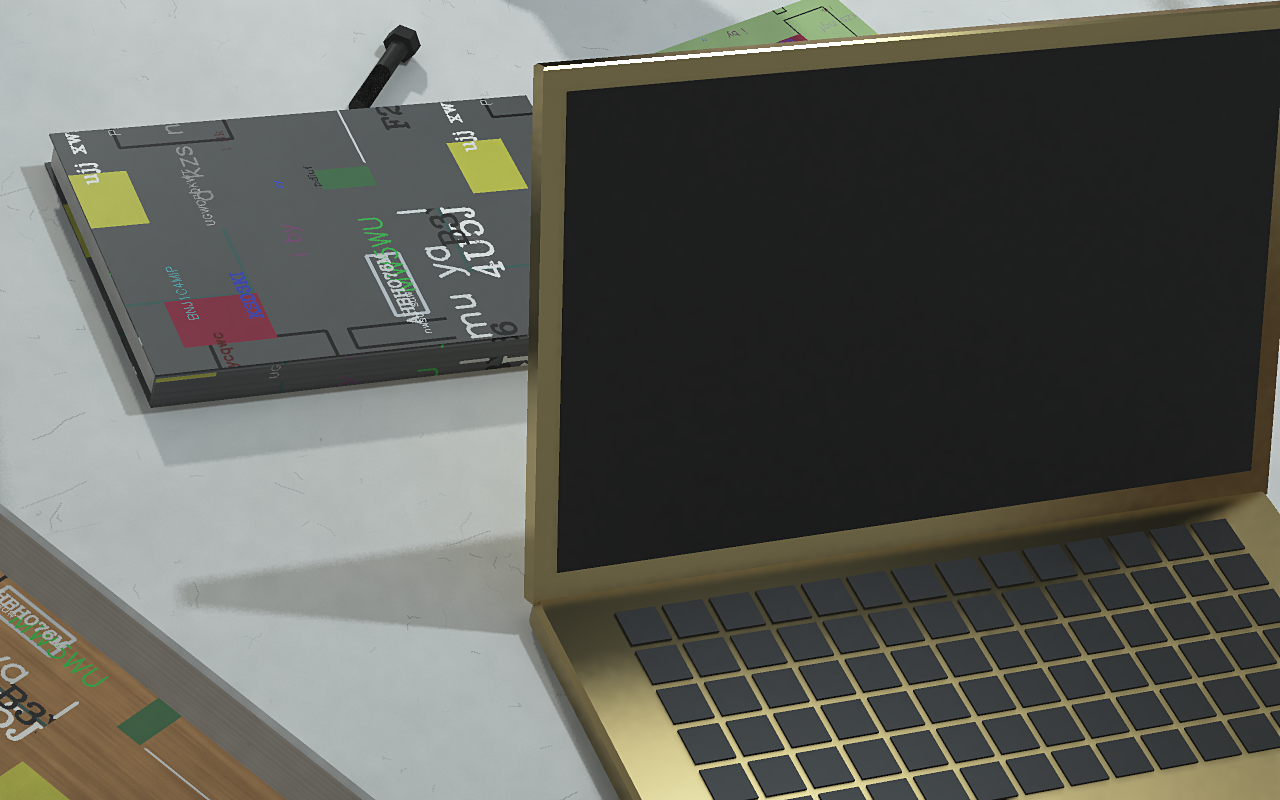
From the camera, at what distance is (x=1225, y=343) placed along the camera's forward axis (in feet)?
4.86

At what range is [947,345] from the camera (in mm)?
1422

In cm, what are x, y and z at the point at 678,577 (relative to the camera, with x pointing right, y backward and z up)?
(1.4, -139.9, -6.4)

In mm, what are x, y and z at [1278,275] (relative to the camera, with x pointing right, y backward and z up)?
(245, -1483, 48)

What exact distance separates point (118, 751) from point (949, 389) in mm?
830

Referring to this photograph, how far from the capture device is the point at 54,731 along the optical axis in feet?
6.98

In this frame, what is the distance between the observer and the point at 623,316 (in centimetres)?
135.7

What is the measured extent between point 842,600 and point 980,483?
0.08 meters

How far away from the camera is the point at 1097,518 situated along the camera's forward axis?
1.48m

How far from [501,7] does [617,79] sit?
12.99 inches

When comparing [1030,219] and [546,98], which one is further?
[1030,219]

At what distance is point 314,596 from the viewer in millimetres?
1368

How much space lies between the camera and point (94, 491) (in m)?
1.38

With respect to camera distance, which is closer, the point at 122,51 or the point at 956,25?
the point at 122,51

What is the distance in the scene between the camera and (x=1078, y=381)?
1454 millimetres

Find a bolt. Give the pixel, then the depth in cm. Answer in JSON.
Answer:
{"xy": [394, 54], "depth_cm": 159.2}

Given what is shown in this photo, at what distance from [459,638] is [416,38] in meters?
0.33

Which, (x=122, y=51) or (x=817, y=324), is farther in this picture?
(x=122, y=51)
